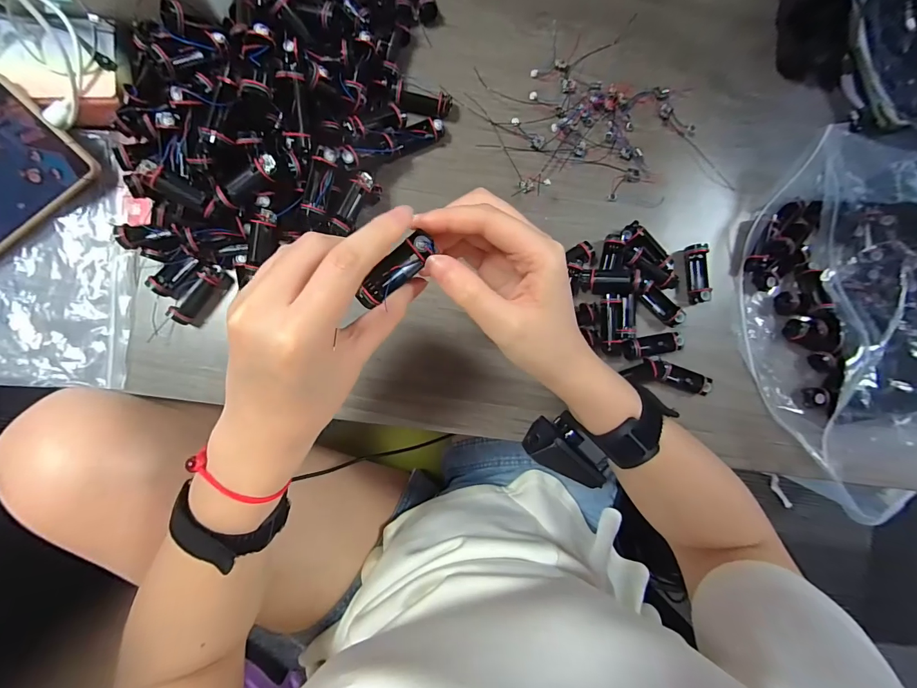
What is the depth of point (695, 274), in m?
0.329
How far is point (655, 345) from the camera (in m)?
0.325
